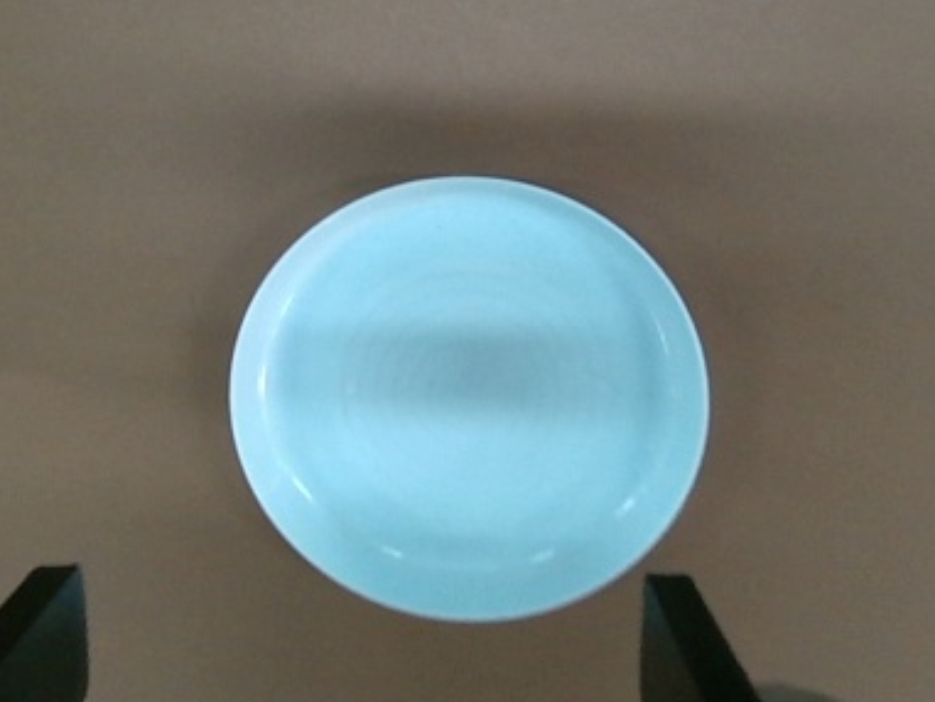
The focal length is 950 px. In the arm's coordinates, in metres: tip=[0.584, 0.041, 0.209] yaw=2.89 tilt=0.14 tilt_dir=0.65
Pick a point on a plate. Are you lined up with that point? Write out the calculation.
Plate: at (469, 376)
Where the gripper would land: (448, 283)
Offset right in the picture ≈ 0.008 m
Offset up in the picture ≈ -0.039 m
Picture right, in the arm's axes = (cos(yaw), sin(yaw)) = (cos(2.89), sin(2.89)) = (-0.969, 0.249)
Picture up, in the arm's axes = (-sin(yaw), cos(yaw)) = (-0.249, -0.969)
Move = offset right × picture right + offset up × picture up = 0.008 × (-0.969, 0.249) + (-0.039) × (-0.249, -0.969) = (0.002, 0.040) m
New position = tip + move = (0.584, 0.041) + (0.002, 0.040) = (0.586, 0.081) m
Length of the move = √(0.002² + 0.040²) = 0.040 m
Lined up (within 0.02 m)? 0.040 ≥ 0.02, so no
